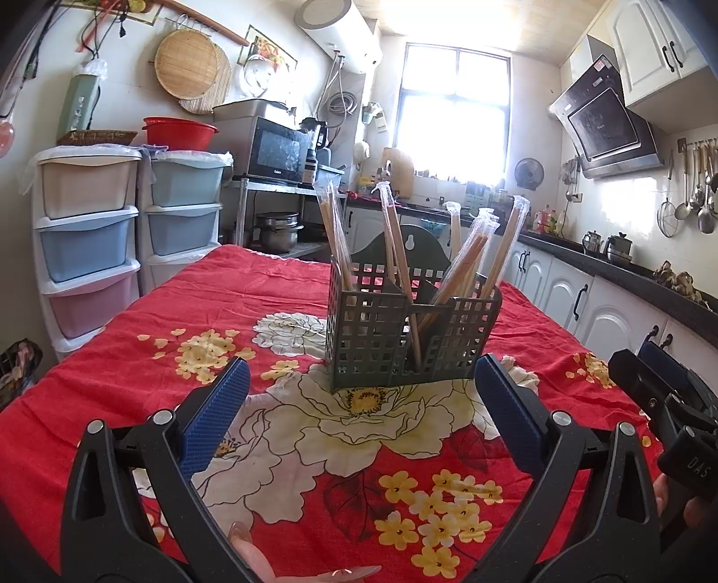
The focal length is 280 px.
the spot at pixel (448, 84)–the grey-green lattice utensil caddy at (404, 337) distance (millimeters): 2932
Euclidean distance the spot at pixel (564, 358) to the spot at pixel (353, 215) (millimeters): 1880
the worktop at (135, 359) observed depth (millimeters): 219
nearer to lens (the spot at pixel (190, 212) / the grey-green lattice utensil caddy at (404, 337)): grey-green lattice utensil caddy at (404, 337)
nearer to lens (the spot at pixel (448, 84) / the spot at pixel (331, 240)): spot at pixel (331, 240)
